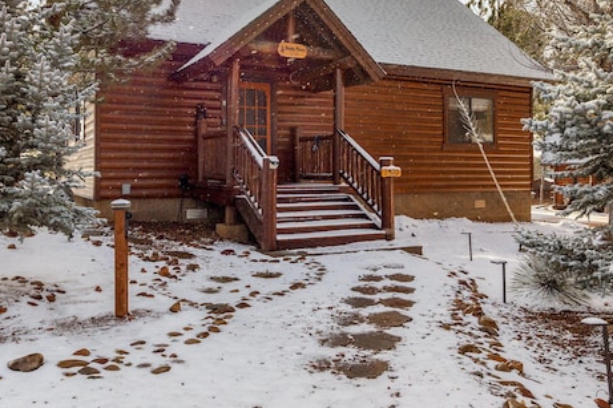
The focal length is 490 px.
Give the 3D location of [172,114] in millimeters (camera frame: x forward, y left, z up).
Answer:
(9514, 2646, 1763)

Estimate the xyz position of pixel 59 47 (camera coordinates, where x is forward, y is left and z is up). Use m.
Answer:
(4.42, 2.28, 1.45)

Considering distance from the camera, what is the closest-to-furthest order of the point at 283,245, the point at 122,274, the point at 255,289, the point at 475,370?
the point at 475,370 → the point at 122,274 → the point at 255,289 → the point at 283,245

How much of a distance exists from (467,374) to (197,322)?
2256 mm

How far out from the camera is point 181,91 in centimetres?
956

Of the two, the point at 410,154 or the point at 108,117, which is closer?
the point at 108,117

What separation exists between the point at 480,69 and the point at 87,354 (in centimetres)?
1130

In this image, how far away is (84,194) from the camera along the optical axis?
1064 centimetres

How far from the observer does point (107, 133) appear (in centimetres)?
901

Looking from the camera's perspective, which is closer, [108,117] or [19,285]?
[19,285]

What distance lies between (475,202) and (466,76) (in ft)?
11.1

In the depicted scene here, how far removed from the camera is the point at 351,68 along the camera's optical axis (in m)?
8.60

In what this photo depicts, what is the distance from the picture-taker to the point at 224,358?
352 cm

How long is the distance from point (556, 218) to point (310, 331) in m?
13.2

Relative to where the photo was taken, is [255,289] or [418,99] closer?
[255,289]

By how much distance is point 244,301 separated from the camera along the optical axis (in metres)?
5.02

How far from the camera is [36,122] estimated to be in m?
4.24

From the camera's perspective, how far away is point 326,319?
14.7ft

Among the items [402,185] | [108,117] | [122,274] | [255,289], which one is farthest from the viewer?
[402,185]

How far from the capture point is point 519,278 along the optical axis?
6.17 metres

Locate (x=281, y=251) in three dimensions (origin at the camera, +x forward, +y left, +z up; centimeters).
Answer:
(710, 37, -68)

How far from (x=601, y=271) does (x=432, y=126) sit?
8283 millimetres

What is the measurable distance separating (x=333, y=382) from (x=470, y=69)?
10.5 m
